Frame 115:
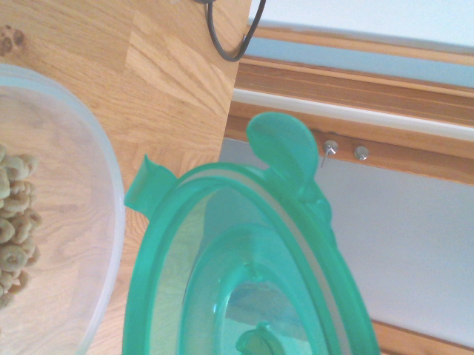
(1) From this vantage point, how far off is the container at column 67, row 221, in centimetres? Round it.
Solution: approx. 32 centimetres
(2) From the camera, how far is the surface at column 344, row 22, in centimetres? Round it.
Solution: approx. 87 centimetres
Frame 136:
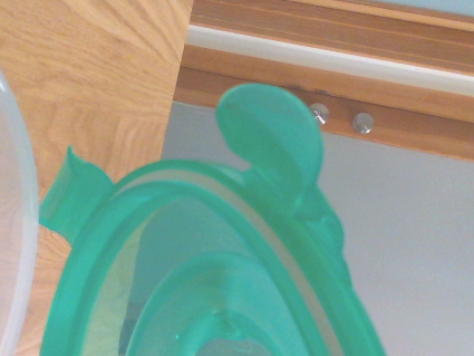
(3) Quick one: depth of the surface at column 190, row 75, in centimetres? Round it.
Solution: approx. 206 centimetres
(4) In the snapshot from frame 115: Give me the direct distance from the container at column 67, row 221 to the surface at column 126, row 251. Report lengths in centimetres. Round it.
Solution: approx. 10 centimetres
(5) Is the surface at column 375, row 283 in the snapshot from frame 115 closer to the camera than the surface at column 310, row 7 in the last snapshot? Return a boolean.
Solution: false
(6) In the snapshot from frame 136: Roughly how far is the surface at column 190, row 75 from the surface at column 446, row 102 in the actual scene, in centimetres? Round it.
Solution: approx. 77 centimetres
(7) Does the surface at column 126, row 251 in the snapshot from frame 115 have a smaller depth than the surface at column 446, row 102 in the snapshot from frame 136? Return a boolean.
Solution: true
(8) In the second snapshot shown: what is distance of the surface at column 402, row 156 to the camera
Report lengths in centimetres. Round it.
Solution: approx. 212 centimetres
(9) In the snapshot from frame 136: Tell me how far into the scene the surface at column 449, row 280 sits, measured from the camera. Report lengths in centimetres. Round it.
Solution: approx. 212 centimetres
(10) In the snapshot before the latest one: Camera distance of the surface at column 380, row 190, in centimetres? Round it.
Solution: approx. 207 centimetres
